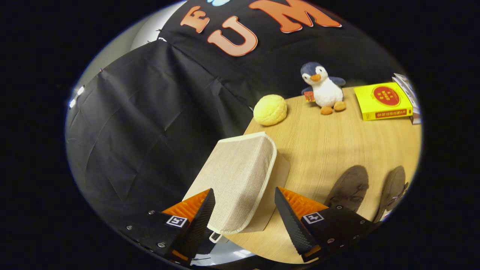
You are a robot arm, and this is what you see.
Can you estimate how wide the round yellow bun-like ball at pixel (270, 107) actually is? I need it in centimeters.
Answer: 15.3 centimeters
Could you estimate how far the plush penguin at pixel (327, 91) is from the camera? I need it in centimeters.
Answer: 34.2 centimeters
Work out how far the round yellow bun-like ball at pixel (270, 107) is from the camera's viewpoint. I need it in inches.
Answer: 19.8 inches
